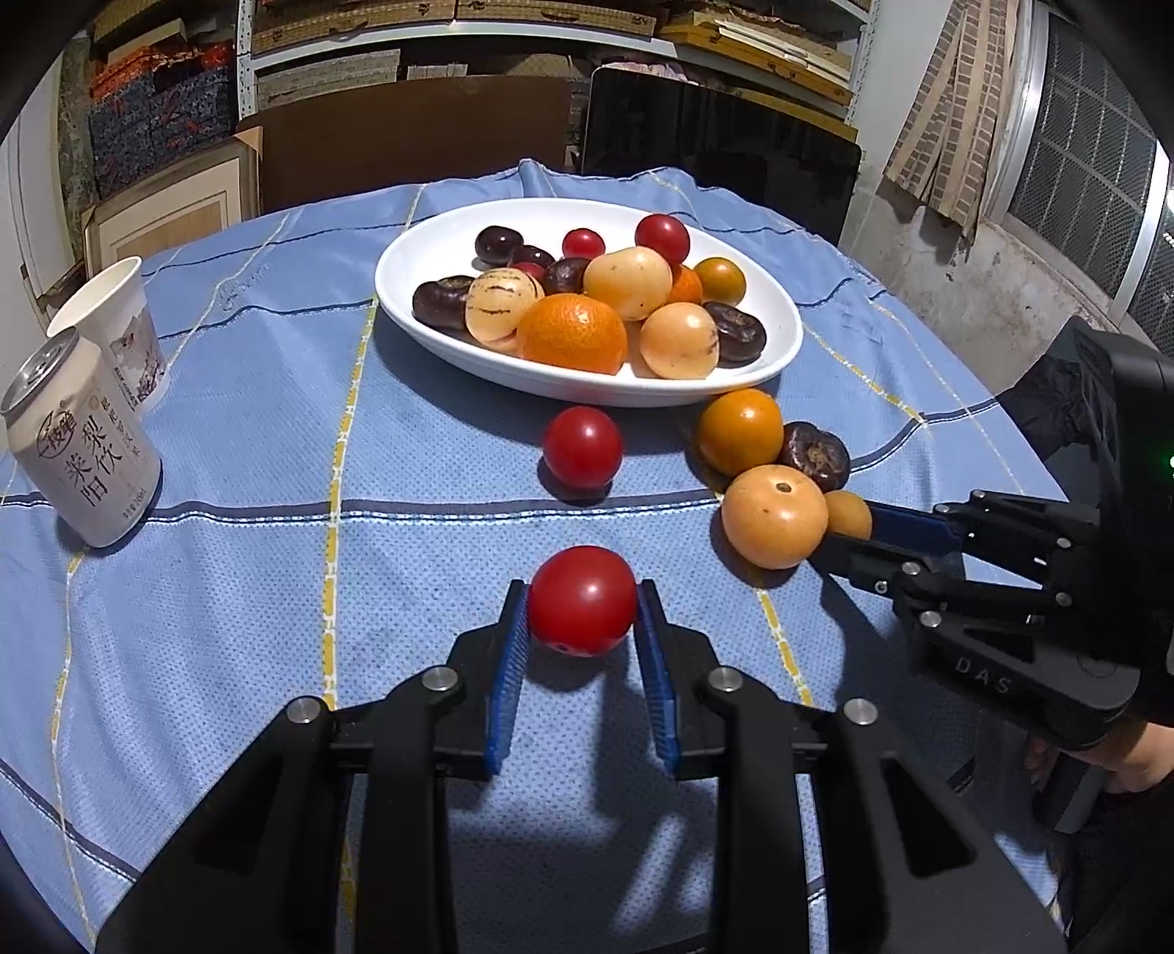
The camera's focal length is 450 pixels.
the red tomato seen at (580, 607) grasp width (mm): 28
estimated 3D distance, the red tomato seen at (580, 607) to the red fruit seen at (658, 233) (mm): 190
the white plate seen at (434, 249) z-depth (mm): 261
